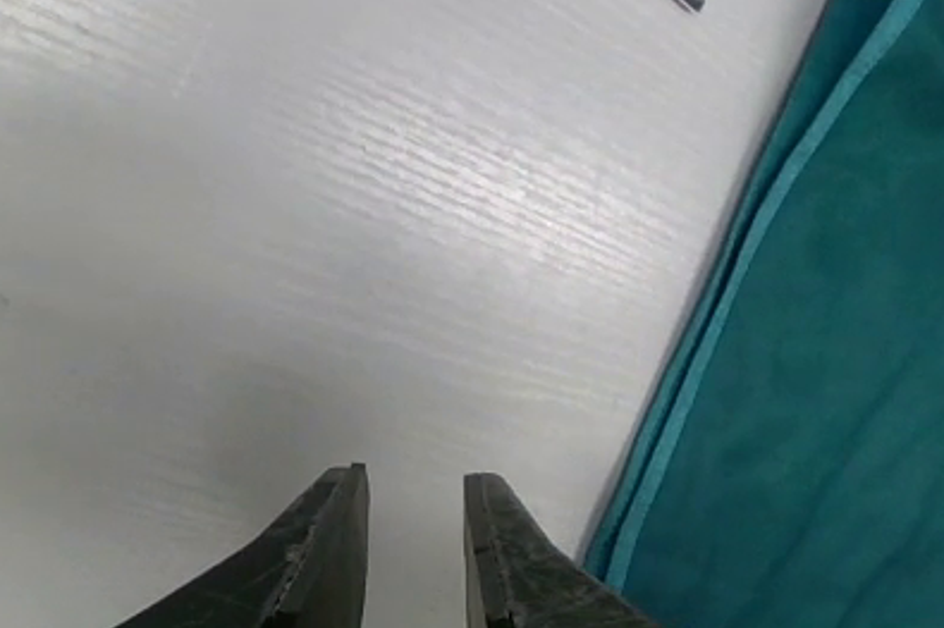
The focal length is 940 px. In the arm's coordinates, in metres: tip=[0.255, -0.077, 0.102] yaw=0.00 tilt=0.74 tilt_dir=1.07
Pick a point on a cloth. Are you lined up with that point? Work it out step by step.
Cloth: at (916, 392)
Going straight down, the gripper lands at: (273, 365)
Offset right in the picture ≈ 0.229 m
Offset up in the picture ≈ -0.034 m
Picture right, in the arm's axes = (cos(yaw), sin(yaw)) = (cos(0.00), sin(0.00)) = (1.000, 0.000)
Picture up, in the arm's axes = (-sin(yaw), cos(yaw)) = (0.000, 1.000)
Move = offset right × picture right + offset up × picture up = 0.229 × (1.000, 0.000) + (-0.034) × (0.000, 1.000) = (0.229, -0.034) m
Goal = tip + move = (0.255, -0.077) + (0.229, -0.034) = (0.484, -0.111) m
Length of the move = √(0.229² + (-0.034)²) = 0.232 m
Lined up (within 0.02 m)? 0.232 ≥ 0.02, so no
